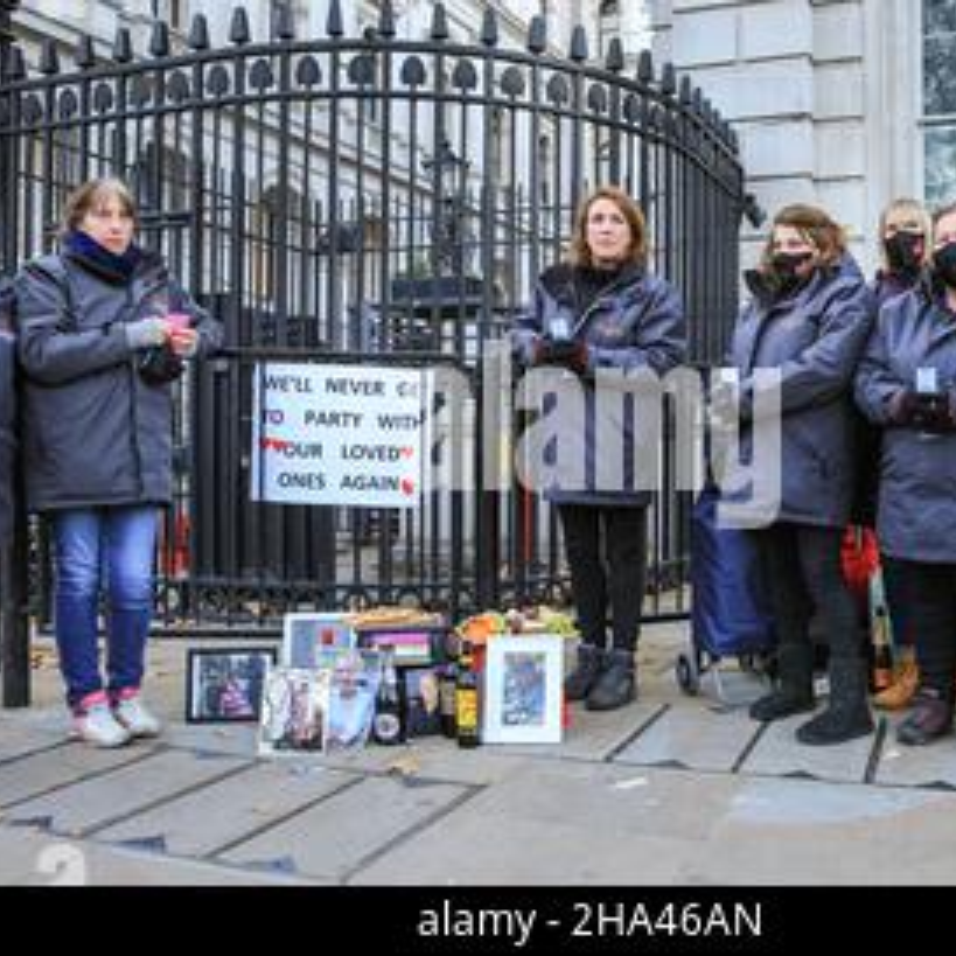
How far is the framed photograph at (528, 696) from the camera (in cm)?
447.7
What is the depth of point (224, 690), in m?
4.789
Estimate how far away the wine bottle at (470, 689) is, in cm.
442.2
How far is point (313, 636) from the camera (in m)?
4.578
